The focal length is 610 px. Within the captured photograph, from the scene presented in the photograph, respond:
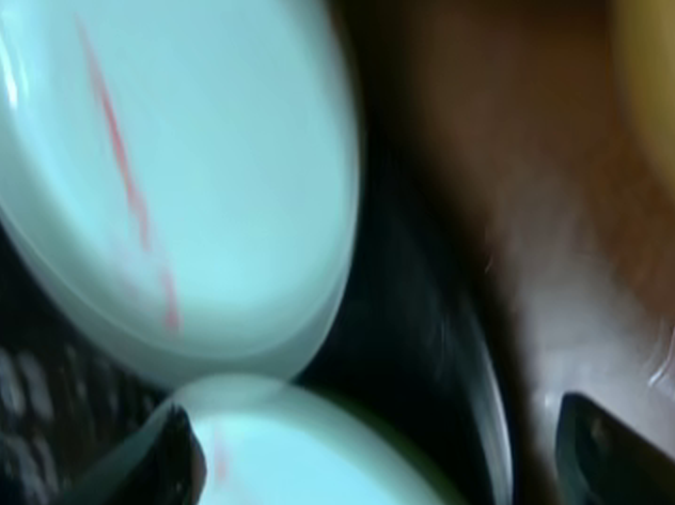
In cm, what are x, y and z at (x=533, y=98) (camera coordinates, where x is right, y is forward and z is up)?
(5.5, 16.7, 4.3)

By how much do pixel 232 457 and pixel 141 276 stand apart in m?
0.080

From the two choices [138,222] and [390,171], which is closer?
[390,171]

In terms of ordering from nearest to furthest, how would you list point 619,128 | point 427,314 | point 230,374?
point 619,128 < point 427,314 < point 230,374

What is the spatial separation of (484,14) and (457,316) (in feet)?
0.296

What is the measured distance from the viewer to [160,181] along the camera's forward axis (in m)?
0.225

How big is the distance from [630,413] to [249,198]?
0.138 metres

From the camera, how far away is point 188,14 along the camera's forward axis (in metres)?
0.197

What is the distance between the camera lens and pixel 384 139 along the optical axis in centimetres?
19.0

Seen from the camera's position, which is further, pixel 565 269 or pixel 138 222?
pixel 138 222

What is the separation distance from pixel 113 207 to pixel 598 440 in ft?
0.681

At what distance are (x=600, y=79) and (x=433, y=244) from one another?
0.221 ft

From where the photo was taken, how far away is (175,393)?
0.257 m

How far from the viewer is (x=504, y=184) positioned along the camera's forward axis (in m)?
0.177

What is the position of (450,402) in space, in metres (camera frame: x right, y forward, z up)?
(0.037, 0.201, -0.049)

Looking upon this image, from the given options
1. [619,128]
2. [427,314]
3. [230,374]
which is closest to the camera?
[619,128]

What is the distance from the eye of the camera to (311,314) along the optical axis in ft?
0.716

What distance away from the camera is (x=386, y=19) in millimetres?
180

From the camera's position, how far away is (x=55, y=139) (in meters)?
0.239

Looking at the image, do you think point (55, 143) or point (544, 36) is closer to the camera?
point (544, 36)

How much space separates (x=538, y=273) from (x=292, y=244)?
82 mm

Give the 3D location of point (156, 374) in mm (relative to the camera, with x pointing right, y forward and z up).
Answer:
(-75, 259, -51)

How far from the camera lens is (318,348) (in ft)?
0.728
